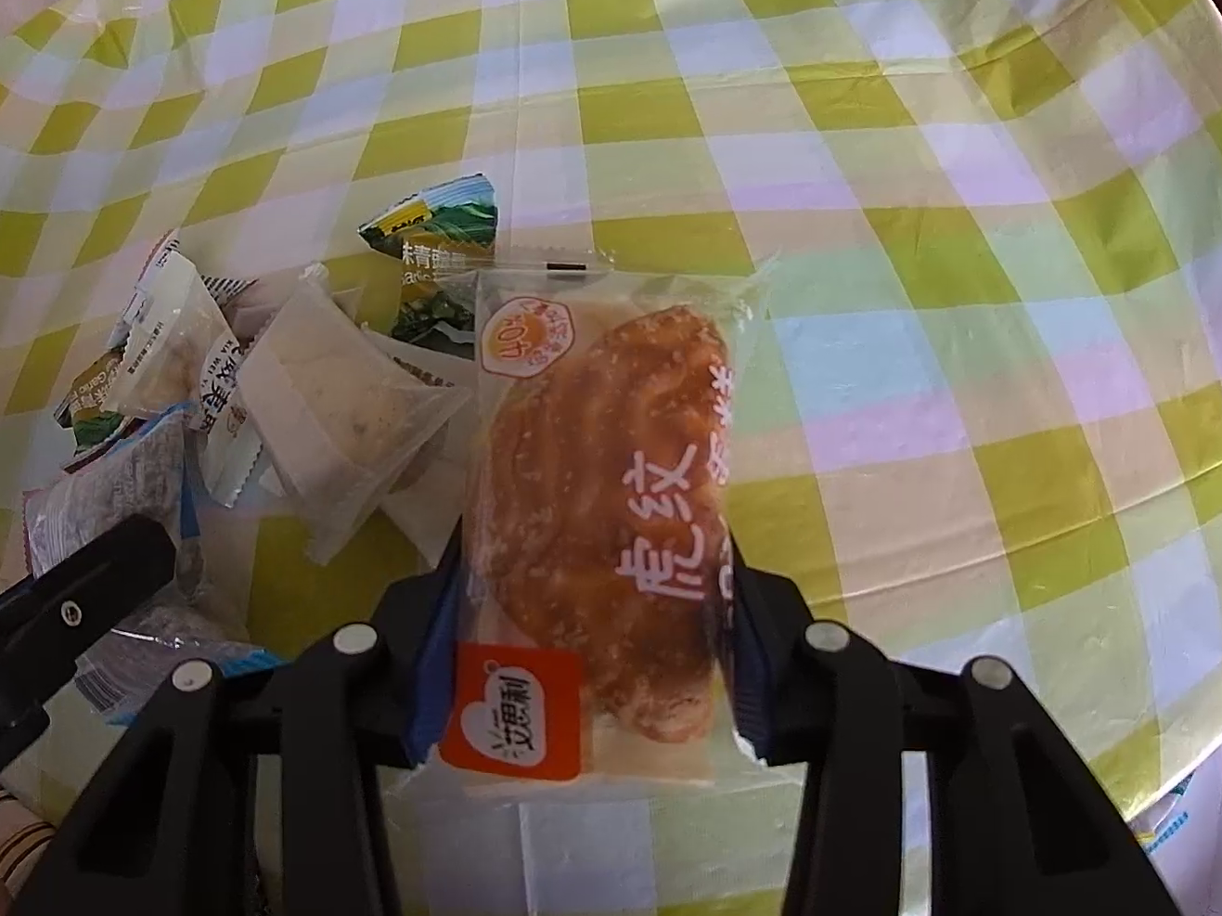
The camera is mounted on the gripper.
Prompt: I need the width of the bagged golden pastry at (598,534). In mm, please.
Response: 47 mm

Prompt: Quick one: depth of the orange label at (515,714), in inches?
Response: 3.3 in

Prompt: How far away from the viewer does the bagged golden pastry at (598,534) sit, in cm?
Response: 9.4 cm

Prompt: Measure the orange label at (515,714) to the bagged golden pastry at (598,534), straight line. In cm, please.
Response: 3.5 cm

